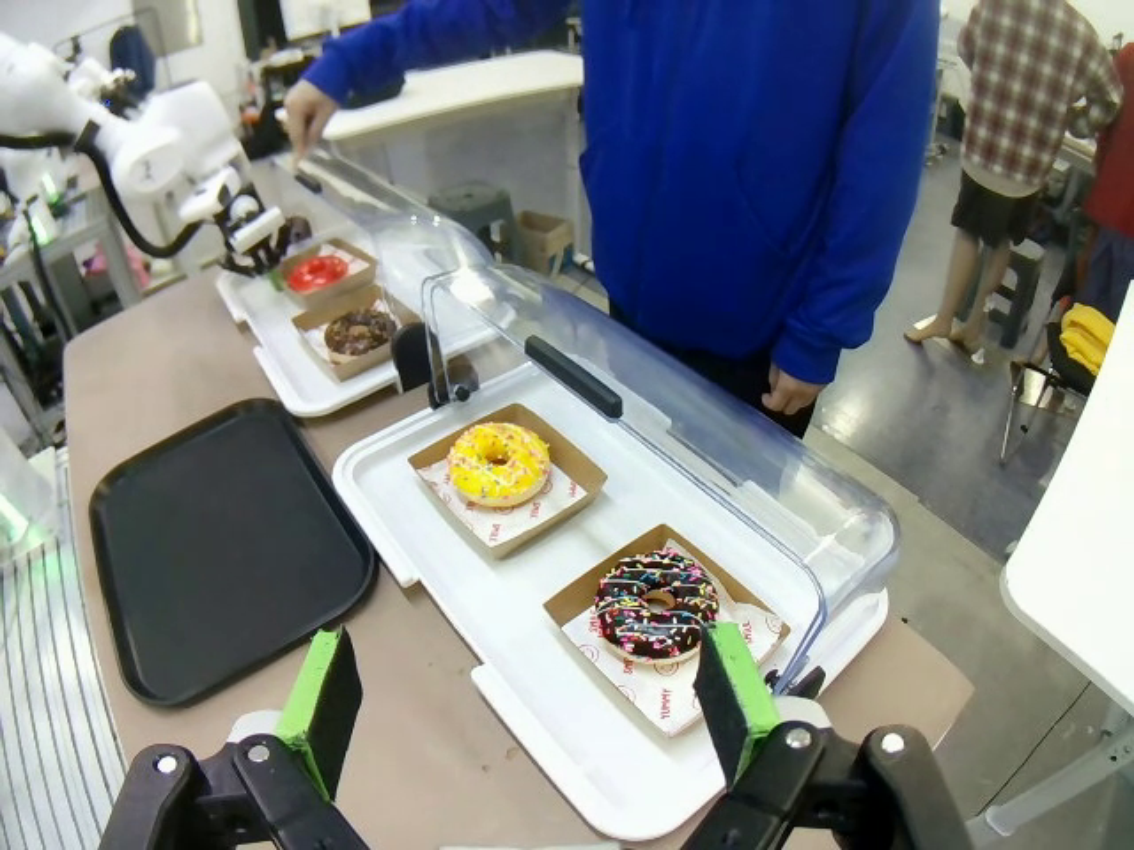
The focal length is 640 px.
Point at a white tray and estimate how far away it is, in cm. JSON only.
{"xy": [599, 751], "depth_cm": 41.5}
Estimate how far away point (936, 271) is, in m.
2.44
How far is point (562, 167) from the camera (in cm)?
302.5
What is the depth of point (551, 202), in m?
3.06
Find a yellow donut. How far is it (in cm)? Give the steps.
Pixel: (498, 461)
Opposite edges: (449, 464), (550, 464)
Apparent span = 550 - 449 = 101 px
True span ≈ 9.3 cm
Depth = focal length * true span / apparent span = 640 * 9.3 / 101 = 58.9 cm
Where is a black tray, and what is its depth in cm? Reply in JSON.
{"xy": [231, 549], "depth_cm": 55.3}
